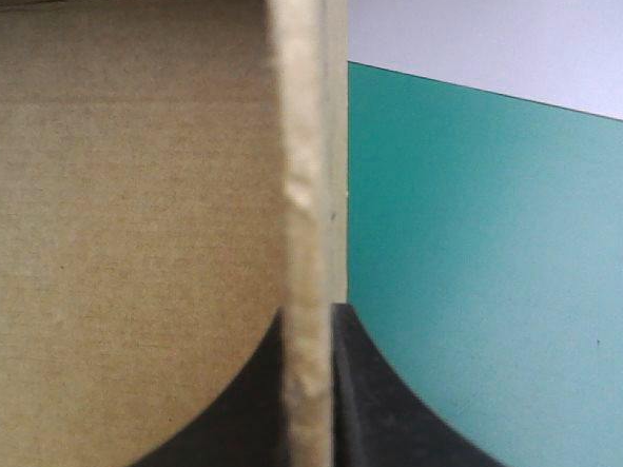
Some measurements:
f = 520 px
Prompt: How far is the spot at 536,415 from where the picture was taken?
Response: 39.7 cm

Prompt: How far is the spot at 384,186 from where the picture was taken?
Response: 54.5 cm

Prompt: How far is the spot at 409,208 from where the picture was taken?
Response: 52.2 cm

Prompt: How far is the spot at 473,16 from where the picture was taken?
Response: 62.8 cm

